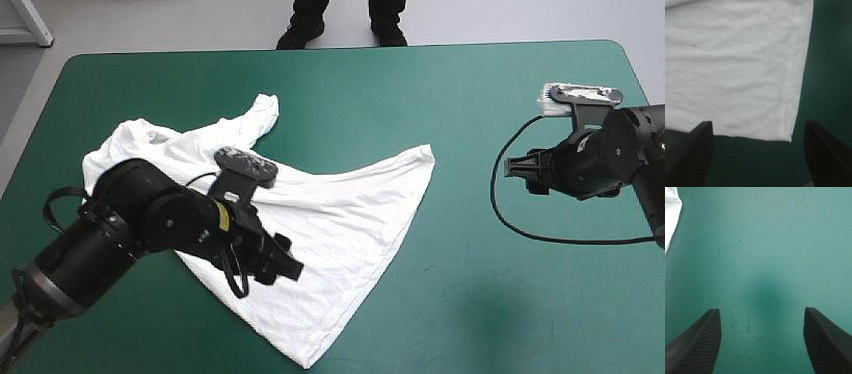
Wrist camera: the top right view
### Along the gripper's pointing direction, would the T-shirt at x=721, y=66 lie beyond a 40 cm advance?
no

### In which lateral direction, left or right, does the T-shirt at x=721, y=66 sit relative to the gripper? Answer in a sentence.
To reach the T-shirt at x=721, y=66, the hand has to go left.

